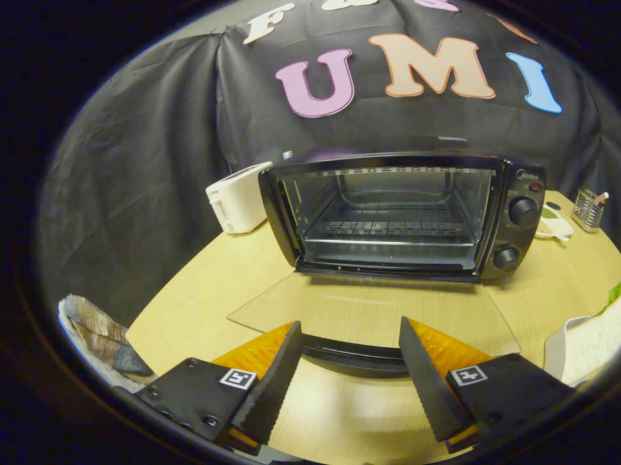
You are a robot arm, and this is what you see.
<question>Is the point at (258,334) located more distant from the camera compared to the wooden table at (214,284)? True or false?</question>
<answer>False</answer>
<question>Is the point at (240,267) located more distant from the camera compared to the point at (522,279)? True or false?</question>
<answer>True</answer>
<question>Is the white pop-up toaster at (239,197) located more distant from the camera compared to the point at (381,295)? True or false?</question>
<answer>True</answer>
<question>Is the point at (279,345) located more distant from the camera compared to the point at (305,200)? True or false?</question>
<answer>False</answer>
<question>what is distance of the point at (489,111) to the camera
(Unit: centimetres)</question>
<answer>Approx. 36.1 cm</answer>
